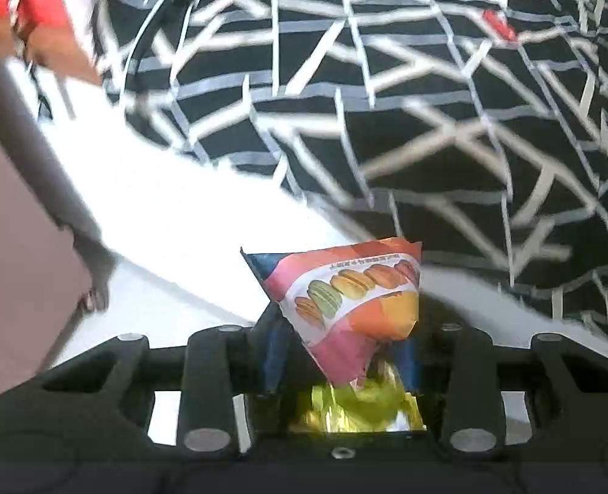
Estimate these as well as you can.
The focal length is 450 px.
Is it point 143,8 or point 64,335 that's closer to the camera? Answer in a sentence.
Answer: Of point 143,8 and point 64,335, the camera is closer to point 143,8.
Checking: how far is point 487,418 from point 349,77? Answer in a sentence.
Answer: Point 349,77 lies at a distance from point 487,418 of about 30.3 cm.
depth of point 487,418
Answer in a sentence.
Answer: The z-distance from the camera to point 487,418 is 6.5 cm.
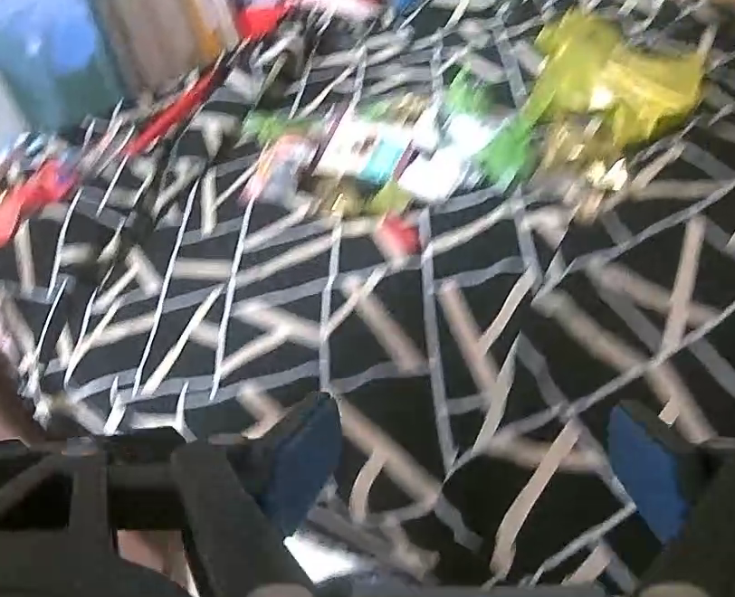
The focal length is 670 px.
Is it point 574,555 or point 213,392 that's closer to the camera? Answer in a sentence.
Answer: Of point 574,555 and point 213,392, the camera is closer to point 574,555.
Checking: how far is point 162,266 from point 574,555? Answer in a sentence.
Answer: Point 574,555 lies at a distance from point 162,266 of about 41.6 cm.
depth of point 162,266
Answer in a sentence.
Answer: The z-distance from the camera to point 162,266 is 57.1 cm.
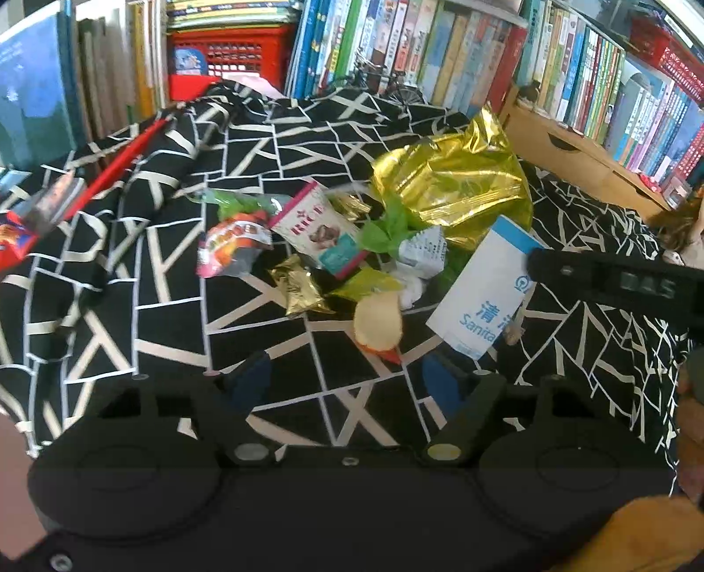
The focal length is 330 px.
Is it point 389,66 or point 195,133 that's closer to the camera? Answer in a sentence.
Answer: Of point 389,66 and point 195,133, the camera is closer to point 195,133.
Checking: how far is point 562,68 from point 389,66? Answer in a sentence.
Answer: Point 389,66 lies at a distance from point 562,68 of about 32.1 cm.
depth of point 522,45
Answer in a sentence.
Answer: The z-distance from the camera to point 522,45 is 36.4 cm.
